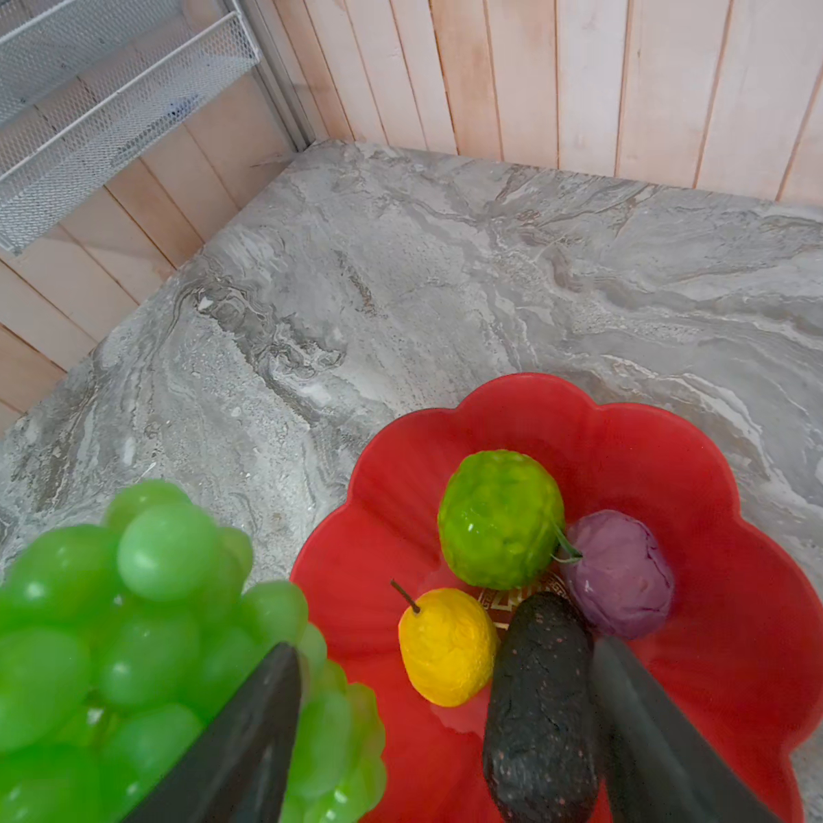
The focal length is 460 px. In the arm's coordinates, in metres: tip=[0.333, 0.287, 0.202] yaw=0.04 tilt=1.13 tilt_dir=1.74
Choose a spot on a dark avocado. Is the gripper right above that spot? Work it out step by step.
Dark avocado: pixel (540, 712)
Where the gripper would land: (521, 718)
Gap right in the picture: about 0.008 m
Gap up in the picture: about 0.002 m
Picture right, in the arm's axes = (cos(yaw), sin(yaw)) = (cos(0.04), sin(0.04)) = (0.999, 0.040)
Picture up, in the arm's axes = (-sin(yaw), cos(yaw)) = (-0.040, 0.999)
Move = gap right * picture right + gap up * picture up = 0.008 * (0.999, 0.040) + 0.002 * (-0.040, 0.999) = (0.008, 0.002) m
Target = tip + move = (0.333, 0.287) + (0.008, 0.002) = (0.341, 0.289) m
Distance to move = sqrt(0.008^2 + 0.002^2) = 0.008 m
Lined up (within 0.02 m)? 0.008 < 0.02, so yes
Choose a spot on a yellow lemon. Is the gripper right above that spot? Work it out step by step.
Yellow lemon: pixel (448, 647)
Where the gripper would land: (521, 718)
Gap right in the picture: about -0.032 m
Gap up in the picture: about 0.028 m
Picture right, in the arm's axes = (cos(yaw), sin(yaw)) = (cos(0.04), sin(0.04)) = (0.999, 0.040)
Picture up, in the arm's axes = (-sin(yaw), cos(yaw)) = (-0.040, 0.999)
Move = gap right * picture right + gap up * picture up = -0.032 * (0.999, 0.040) + 0.028 * (-0.040, 0.999) = (-0.033, 0.027) m
Target = tip + move = (0.333, 0.287) + (-0.033, 0.027) = (0.300, 0.314) m
Distance to move = sqrt((-0.033)^2 + 0.027^2) = 0.043 m
Lined up (within 0.02 m)? 0.043 >= 0.02, so no
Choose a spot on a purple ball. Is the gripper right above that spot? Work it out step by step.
Purple ball: pixel (623, 573)
Where the gripper would land: (521, 718)
Gap right in the picture: about 0.054 m
Gap up in the picture: about 0.052 m
Picture right, in the arm's axes = (cos(yaw), sin(yaw)) = (cos(0.04), sin(0.04)) = (0.999, 0.040)
Picture up, in the arm's axes = (-sin(yaw), cos(yaw)) = (-0.040, 0.999)
Move = gap right * picture right + gap up * picture up = 0.054 * (0.999, 0.040) + 0.052 * (-0.040, 0.999) = (0.052, 0.054) m
Target = tip + move = (0.333, 0.287) + (0.052, 0.054) = (0.385, 0.341) m
Distance to move = sqrt(0.052^2 + 0.054^2) = 0.075 m
Lined up (within 0.02 m)? 0.075 >= 0.02, so no
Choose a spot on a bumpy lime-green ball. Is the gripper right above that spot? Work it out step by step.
Bumpy lime-green ball: pixel (501, 521)
Where the gripper would land: (521, 718)
Gap right in the picture: about 0.001 m
Gap up in the picture: about 0.076 m
Picture right, in the arm's axes = (cos(yaw), sin(yaw)) = (cos(0.04), sin(0.04)) = (0.999, 0.040)
Picture up, in the arm's axes = (-sin(yaw), cos(yaw)) = (-0.040, 0.999)
Move = gap right * picture right + gap up * picture up = 0.001 * (0.999, 0.040) + 0.076 * (-0.040, 0.999) = (-0.002, 0.076) m
Target = tip + move = (0.333, 0.287) + (-0.002, 0.076) = (0.331, 0.363) m
Distance to move = sqrt((-0.002)^2 + 0.076^2) = 0.076 m
Lined up (within 0.02 m)? 0.076 >= 0.02, so no
